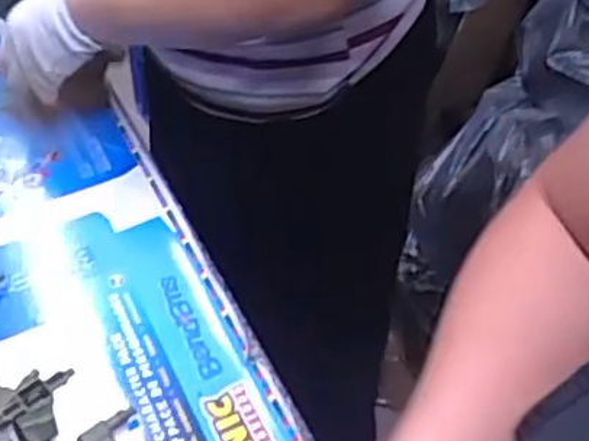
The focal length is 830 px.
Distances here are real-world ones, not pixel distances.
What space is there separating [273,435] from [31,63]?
371 mm

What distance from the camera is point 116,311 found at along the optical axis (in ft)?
2.161

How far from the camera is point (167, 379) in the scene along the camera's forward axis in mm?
628

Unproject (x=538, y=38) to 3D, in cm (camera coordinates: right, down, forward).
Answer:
(31.6, -24.1, 113.6)

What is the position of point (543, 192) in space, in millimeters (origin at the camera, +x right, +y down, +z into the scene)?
(112, -14, 403)

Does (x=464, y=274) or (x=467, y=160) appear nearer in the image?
(x=464, y=274)

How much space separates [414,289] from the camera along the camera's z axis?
1360mm

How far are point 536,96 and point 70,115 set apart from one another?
60.9cm

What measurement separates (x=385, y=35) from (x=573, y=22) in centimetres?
44.8

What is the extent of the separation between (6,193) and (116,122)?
128 millimetres

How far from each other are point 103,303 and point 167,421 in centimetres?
11.7

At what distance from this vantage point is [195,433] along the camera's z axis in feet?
1.976

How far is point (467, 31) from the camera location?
1336 mm

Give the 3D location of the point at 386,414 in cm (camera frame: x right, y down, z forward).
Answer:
(14.5, 31.3, 142.2)

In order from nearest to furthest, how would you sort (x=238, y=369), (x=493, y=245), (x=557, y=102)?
1. (x=493, y=245)
2. (x=238, y=369)
3. (x=557, y=102)

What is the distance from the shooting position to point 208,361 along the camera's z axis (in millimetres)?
638

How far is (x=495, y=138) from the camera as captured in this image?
43.82 inches

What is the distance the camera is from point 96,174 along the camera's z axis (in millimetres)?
757

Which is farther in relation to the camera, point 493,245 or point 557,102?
point 557,102

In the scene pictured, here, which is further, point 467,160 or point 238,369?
point 467,160

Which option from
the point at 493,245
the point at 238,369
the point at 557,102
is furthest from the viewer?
the point at 557,102

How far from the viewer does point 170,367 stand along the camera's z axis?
63.5 cm
